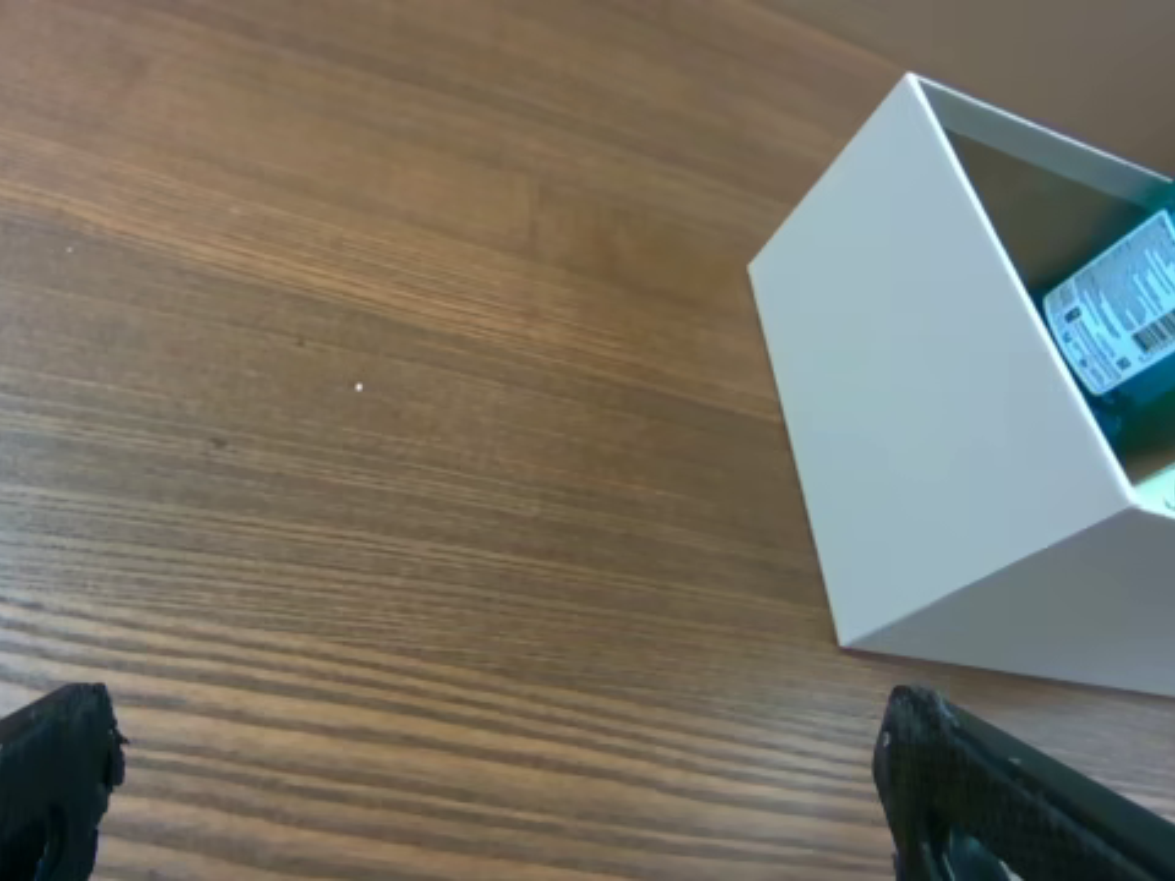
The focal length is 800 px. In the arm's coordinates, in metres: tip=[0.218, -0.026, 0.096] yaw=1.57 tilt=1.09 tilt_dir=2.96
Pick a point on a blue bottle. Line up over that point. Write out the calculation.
Blue bottle: pixel (1166, 314)
Spot straight below the gripper: (332, 849)
Offset right in the picture ≈ 0.288 m
Offset up in the picture ≈ 0.191 m
Picture right, in the arm's axes = (cos(yaw), sin(yaw)) = (cos(1.57), sin(1.57)) = (0.001, 1.000)
Picture up, in the arm's axes = (-sin(yaw), cos(yaw)) = (-1.000, 0.001)
Move = offset right × picture right + offset up × picture up = 0.288 × (0.001, 1.000) + 0.191 × (-1.000, 0.001) = (-0.191, 0.288) m
Target = tip + move = (0.218, -0.026) + (-0.191, 0.288) = (0.027, 0.262) m
Distance to move = √((-0.191)² + 0.288²) = 0.346 m
Lined up before moving (within 0.02 m)? 0.346 ≥ 0.02, so no
